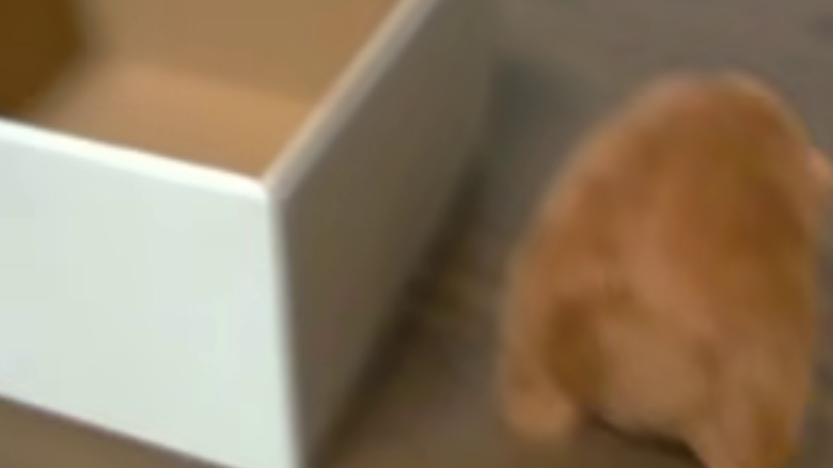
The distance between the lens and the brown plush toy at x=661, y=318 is 26 cm.
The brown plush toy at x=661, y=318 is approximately 7 cm in width.
